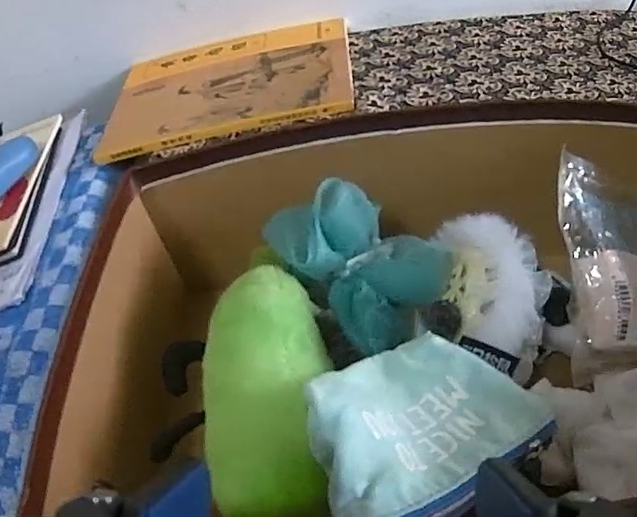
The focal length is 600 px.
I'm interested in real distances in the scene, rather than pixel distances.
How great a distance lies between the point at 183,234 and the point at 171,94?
0.29 metres

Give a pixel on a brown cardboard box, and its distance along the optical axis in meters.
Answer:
(86,304), 0.267 meters

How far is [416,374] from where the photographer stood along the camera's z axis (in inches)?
9.62

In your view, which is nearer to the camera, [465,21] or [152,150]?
[152,150]

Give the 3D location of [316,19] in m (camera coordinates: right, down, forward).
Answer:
(-0.006, -0.267, 0.624)

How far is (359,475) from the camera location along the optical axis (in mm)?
188

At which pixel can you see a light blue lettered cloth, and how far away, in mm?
(421, 432), 224 mm

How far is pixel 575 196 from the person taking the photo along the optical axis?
25.1 cm

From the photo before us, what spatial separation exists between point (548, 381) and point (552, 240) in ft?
0.41

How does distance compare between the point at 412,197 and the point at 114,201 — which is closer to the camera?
the point at 114,201

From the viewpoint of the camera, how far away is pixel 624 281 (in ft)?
0.79

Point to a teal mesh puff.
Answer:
(341, 256)

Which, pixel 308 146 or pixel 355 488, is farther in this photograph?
pixel 308 146

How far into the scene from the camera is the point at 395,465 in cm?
19.7

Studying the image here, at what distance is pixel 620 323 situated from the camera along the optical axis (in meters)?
0.24

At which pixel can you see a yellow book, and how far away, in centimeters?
(229,88), 56.3 centimeters

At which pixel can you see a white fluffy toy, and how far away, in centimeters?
[492,272], 26.4 centimeters

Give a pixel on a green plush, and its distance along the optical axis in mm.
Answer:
[261,393], 246 mm

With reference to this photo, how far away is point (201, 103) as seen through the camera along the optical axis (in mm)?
557

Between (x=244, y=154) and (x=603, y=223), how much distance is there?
0.617 feet

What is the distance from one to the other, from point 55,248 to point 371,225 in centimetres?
32.6

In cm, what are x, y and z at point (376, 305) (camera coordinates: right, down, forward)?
(2.8, 2.3, 28.5)

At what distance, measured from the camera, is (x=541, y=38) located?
0.56 metres
